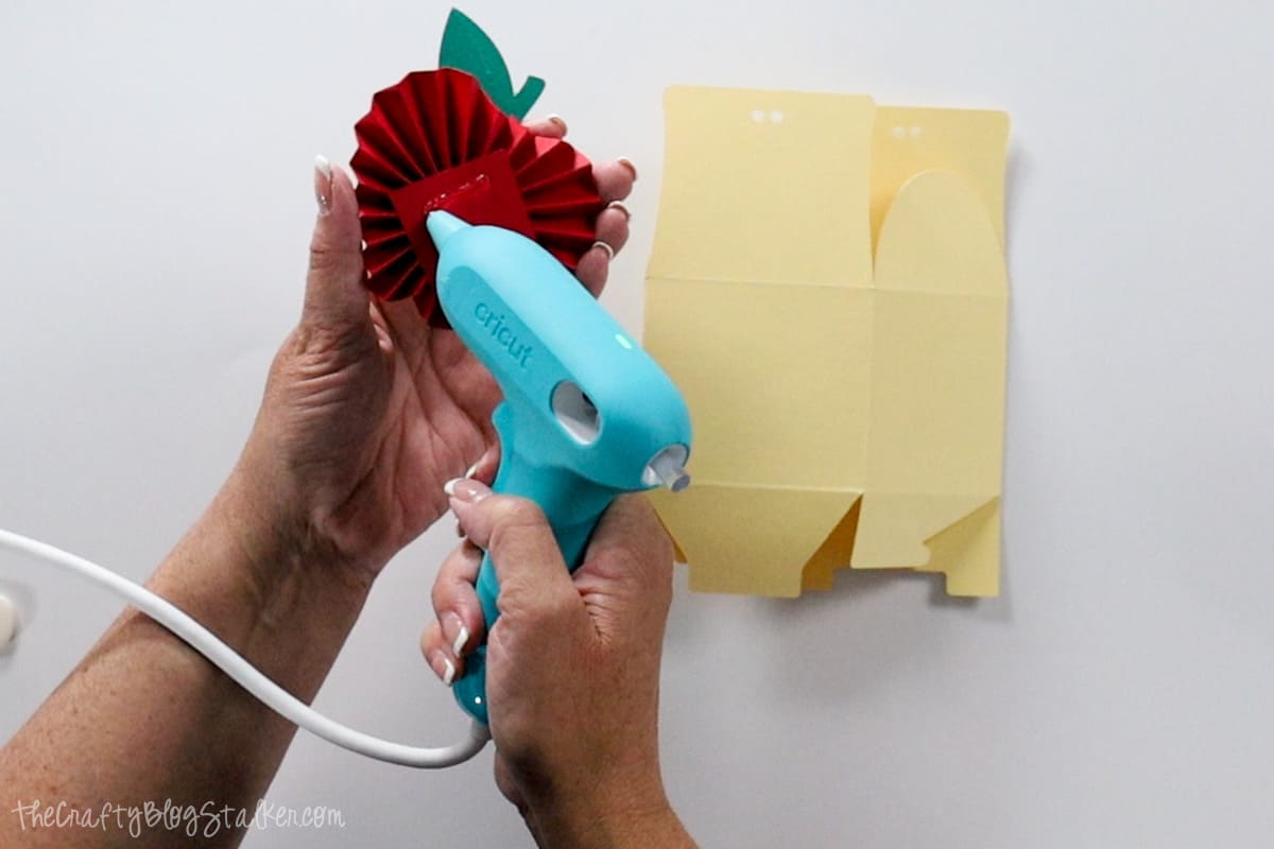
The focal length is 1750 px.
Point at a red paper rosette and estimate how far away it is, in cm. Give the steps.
Pixel: (460, 180)
Endpoints: (356, 173), (595, 191)
Apparent span = sqrt((595 - 356)^2 + (191 - 173)^2) = 240 px
Physical span ≈ 8.7 cm
Distance from the camera = focal length * physical span / apparent span = 1750 * 8.7 / 240 = 63.4 cm
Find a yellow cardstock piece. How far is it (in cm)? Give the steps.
Pixel: (832, 335)
Endpoints: (813, 94), (847, 564)
Apparent span = sqrt((847 - 813)^2 + (564 - 94)^2) = 471 px
Physical span ≈ 18.7 cm
Distance from the camera = focal length * physical span / apparent span = 1750 * 18.7 / 471 = 69.5 cm
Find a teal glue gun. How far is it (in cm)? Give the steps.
Pixel: (553, 394)
Endpoints: (484, 722), (515, 234)
Apparent span = sqrt((515 - 484)^2 + (722 - 234)^2) = 489 px
Physical span ≈ 16.1 cm
Distance from the camera = focal length * physical span / apparent span = 1750 * 16.1 / 489 = 57.6 cm
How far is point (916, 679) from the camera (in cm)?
71.5
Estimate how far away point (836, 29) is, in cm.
70.5
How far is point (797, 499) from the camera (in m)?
0.695
